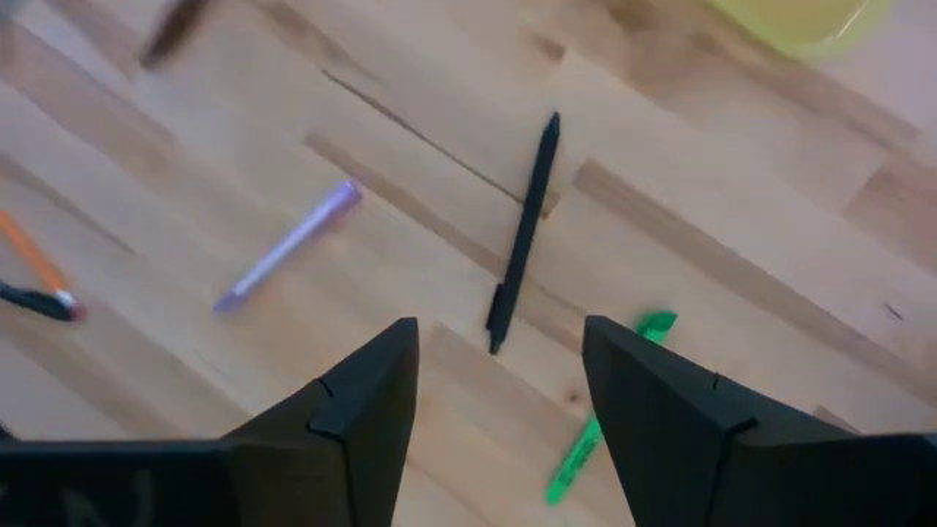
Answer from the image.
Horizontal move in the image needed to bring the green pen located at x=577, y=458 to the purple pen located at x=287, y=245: left.
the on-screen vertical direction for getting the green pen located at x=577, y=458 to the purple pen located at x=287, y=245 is up
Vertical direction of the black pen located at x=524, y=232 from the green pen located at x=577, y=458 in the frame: up
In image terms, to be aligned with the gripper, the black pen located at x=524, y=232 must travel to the left.
